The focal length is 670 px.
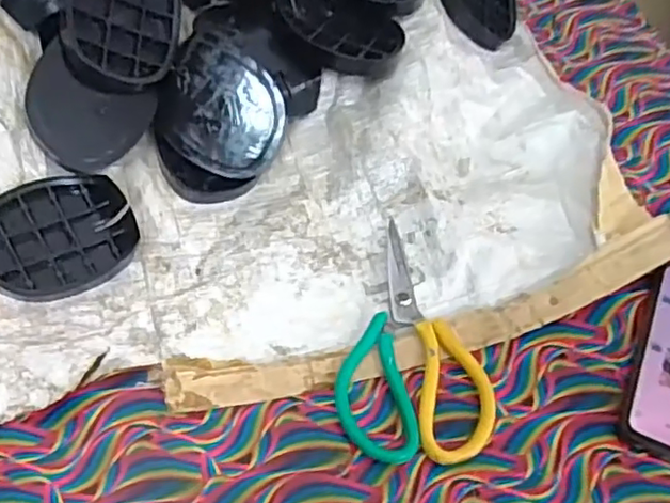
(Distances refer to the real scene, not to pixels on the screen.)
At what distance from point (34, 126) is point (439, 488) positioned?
0.386 meters

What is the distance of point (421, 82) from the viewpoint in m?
0.598

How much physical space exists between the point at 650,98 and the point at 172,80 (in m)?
0.443

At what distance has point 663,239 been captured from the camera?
0.545 m

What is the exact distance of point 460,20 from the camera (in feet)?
2.235

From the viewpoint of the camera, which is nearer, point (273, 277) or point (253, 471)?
point (253, 471)

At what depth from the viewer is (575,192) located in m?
0.597

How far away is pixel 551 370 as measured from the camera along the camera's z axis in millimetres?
492

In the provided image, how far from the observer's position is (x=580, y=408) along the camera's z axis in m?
0.479

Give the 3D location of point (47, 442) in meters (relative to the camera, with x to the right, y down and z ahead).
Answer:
(-0.191, 0.126, 0.416)

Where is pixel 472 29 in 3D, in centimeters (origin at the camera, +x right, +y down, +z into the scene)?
(12.6, -20.5, 68.3)

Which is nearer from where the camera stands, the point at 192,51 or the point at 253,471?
the point at 253,471

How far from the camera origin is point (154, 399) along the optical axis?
443mm

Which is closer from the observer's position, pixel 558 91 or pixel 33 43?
pixel 33 43

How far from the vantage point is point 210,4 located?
620 millimetres

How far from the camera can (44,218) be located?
0.495 meters

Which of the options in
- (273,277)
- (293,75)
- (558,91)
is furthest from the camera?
(558,91)

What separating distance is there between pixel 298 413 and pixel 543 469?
16.7 centimetres

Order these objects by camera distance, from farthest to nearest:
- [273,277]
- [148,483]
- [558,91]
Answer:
1. [558,91]
2. [273,277]
3. [148,483]

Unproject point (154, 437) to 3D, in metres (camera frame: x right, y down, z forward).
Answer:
(-0.121, 0.124, 0.426)

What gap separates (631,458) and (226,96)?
389 mm

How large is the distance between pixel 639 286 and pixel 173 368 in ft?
1.188

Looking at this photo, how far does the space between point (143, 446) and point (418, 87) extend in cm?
37.1
